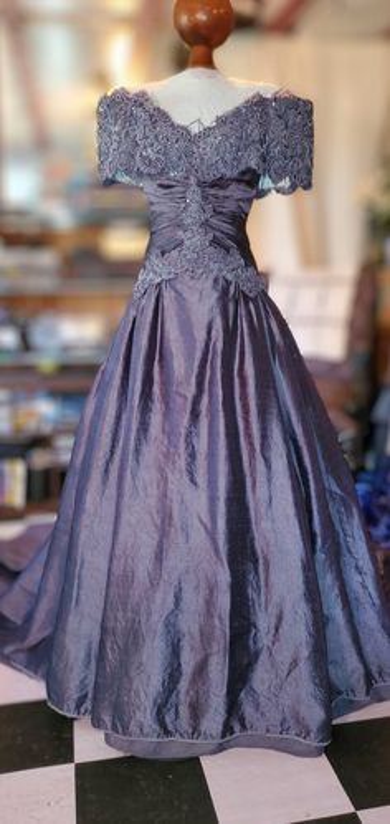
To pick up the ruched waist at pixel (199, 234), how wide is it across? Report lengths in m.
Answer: 0.224
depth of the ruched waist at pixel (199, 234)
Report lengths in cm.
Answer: 232.5
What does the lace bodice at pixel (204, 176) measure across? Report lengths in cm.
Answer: 45.1
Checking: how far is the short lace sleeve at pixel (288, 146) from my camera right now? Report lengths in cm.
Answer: 233.6
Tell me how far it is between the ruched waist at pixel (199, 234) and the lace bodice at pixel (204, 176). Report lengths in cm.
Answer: 12.3
